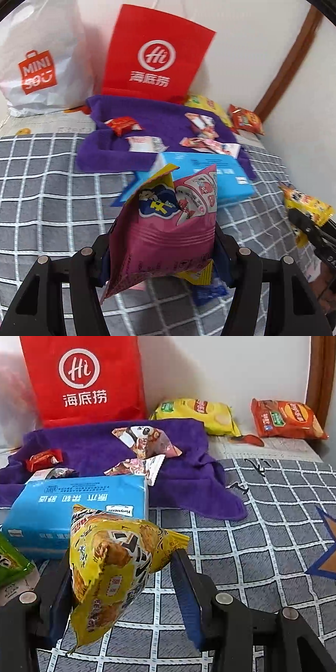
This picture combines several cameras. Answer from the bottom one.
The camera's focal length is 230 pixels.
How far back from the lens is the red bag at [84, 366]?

36.3 centimeters

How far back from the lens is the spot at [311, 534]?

25.9 centimeters

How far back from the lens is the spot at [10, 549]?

19.7 centimeters

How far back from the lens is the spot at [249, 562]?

23.5 centimeters

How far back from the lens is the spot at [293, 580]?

21.2 centimeters

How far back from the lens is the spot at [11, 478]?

31.5 centimeters

